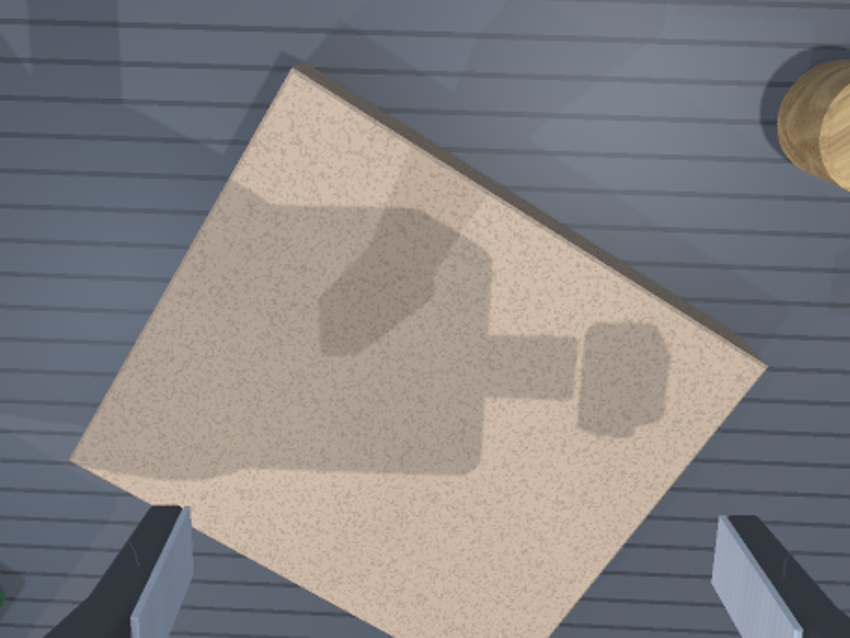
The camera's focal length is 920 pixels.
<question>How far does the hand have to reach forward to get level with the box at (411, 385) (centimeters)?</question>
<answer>That'd be 5.6 centimeters.</answer>
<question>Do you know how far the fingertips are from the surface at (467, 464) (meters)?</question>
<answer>The fingertips are 0.058 meters from the surface at (467, 464).</answer>
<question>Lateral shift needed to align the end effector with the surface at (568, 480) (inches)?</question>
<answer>For the surface at (568, 480): 1.2 inches to the right.</answer>
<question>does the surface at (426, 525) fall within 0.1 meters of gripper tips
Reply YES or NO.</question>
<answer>YES</answer>
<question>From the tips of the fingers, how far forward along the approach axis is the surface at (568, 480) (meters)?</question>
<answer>About 0.055 meters along the axis.</answer>
